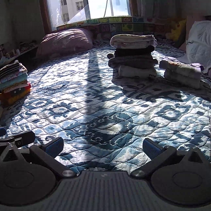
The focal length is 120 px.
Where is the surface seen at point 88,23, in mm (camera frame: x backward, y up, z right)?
(-1501, 1222, -249)

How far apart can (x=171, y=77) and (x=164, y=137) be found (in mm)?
363

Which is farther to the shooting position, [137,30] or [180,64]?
[137,30]

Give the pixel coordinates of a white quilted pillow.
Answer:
[208,43]

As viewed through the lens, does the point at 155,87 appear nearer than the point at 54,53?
Yes

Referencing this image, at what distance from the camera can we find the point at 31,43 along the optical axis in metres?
1.612

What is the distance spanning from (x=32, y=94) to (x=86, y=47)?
0.957m

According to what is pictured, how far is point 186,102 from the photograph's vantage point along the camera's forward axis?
15.22 inches

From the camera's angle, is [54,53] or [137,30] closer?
[54,53]

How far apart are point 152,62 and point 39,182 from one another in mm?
618

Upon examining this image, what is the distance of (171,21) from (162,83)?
1.631 m

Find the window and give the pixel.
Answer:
(98, 8)

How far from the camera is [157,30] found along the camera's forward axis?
4.900 ft

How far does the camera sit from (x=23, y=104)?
50.6 cm

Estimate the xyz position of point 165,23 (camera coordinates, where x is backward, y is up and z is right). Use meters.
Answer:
(-1.373, 1.260, 0.926)

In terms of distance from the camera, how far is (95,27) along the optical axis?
1.542 m

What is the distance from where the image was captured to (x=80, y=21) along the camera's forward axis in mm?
1477

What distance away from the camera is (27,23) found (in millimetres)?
1428

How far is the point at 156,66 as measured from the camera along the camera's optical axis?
0.688 metres
